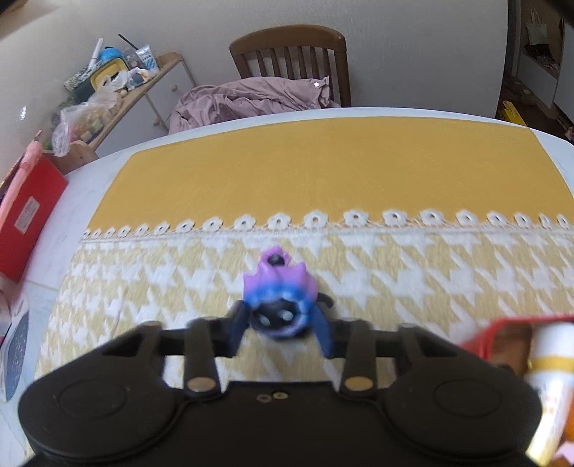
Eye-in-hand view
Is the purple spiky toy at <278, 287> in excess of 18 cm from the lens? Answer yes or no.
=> No
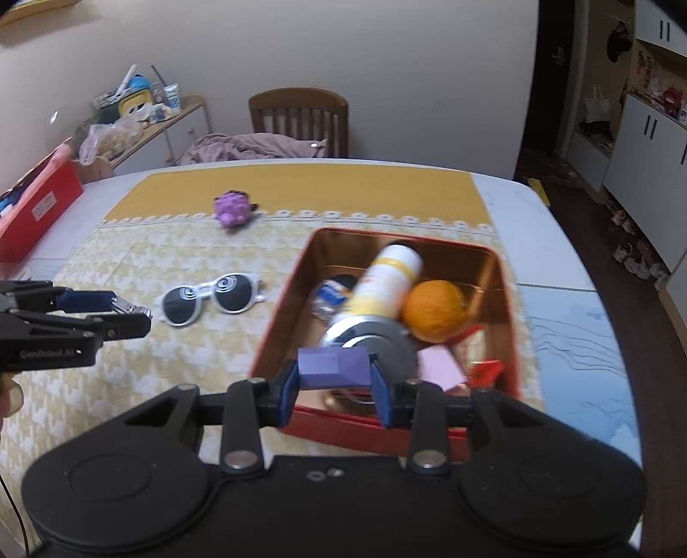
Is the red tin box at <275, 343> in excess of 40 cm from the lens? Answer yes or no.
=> No
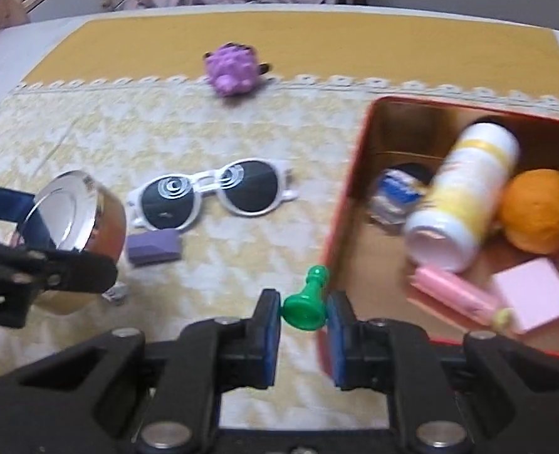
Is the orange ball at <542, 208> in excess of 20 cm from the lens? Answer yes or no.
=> Yes
